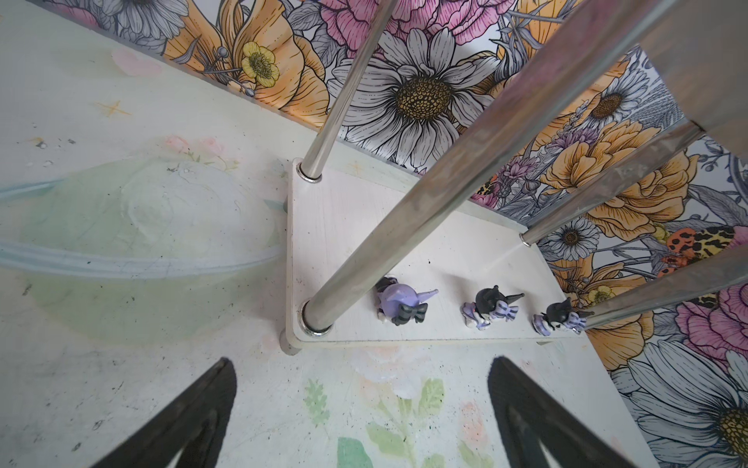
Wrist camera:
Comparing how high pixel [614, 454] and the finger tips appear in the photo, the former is lower.
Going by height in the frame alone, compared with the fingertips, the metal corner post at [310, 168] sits higher.
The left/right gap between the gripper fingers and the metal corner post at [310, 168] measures 2.3 in to the left.
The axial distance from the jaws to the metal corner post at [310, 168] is 9.0 in.
